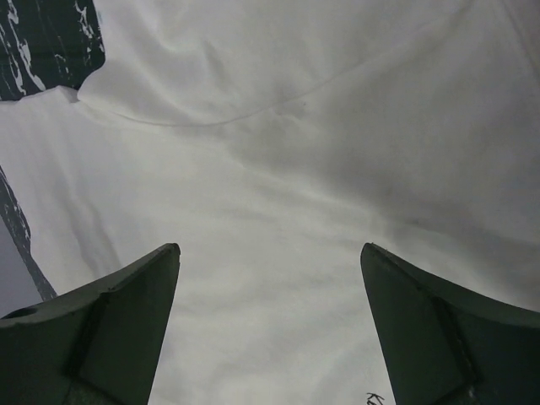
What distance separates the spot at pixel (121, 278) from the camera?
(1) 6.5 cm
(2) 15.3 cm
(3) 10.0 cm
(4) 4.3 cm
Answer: 3
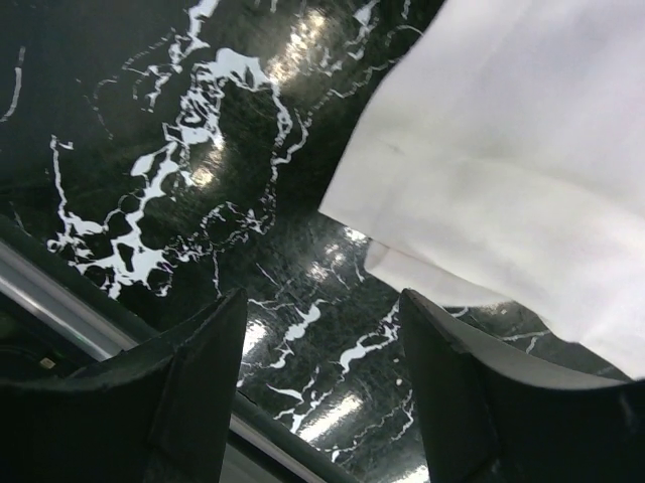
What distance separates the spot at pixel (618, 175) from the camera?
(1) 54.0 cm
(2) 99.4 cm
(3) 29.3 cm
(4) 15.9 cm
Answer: 4
